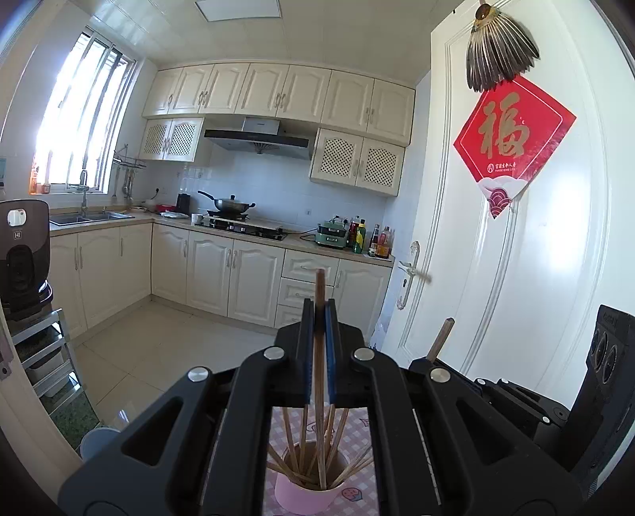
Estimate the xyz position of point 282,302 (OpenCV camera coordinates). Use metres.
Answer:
(-0.288, 0.449, 1.854)

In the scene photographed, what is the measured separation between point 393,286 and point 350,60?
72.90 inches

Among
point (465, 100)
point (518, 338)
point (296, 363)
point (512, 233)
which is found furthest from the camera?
point (465, 100)

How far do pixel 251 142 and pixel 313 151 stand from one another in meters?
0.570

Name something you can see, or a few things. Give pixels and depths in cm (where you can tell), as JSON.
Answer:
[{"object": "metal rack", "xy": [44, 349]}, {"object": "wok", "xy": [234, 205], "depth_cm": 197.3}, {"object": "pink cup", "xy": [306, 498]}, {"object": "white door", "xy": [516, 238], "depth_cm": 40.2}]

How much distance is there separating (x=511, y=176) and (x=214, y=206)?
2.355 m

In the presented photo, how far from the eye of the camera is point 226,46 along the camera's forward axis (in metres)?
1.474

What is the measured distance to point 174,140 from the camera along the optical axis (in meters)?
1.907

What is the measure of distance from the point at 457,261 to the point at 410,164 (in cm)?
143.1

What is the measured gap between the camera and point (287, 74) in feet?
5.674

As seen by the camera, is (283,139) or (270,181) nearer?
(283,139)

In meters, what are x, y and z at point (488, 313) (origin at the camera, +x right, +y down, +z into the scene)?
(0.384, 0.157, 0.443)

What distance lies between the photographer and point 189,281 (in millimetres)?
1830

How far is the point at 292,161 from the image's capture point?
2216mm

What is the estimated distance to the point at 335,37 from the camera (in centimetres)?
131.3

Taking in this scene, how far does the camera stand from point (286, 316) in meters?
1.874

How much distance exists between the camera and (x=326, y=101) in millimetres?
1771

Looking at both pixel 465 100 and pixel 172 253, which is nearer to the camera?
pixel 465 100
